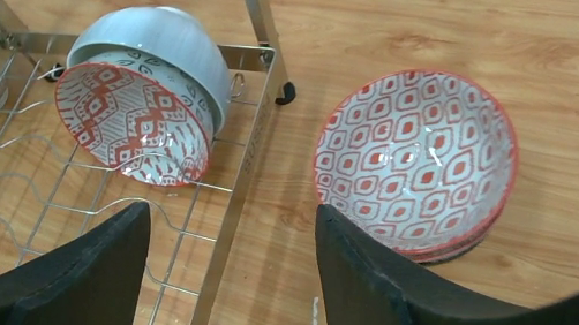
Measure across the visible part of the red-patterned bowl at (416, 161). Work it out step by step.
Real size ≈ 11.6 cm
Edge pixels: (341, 103), (499, 211)
Apparent size = √((499 − 341)² + (211 − 103)²) = 191 px
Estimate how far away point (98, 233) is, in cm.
11.3
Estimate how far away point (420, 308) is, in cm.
6.3
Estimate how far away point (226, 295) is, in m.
0.340
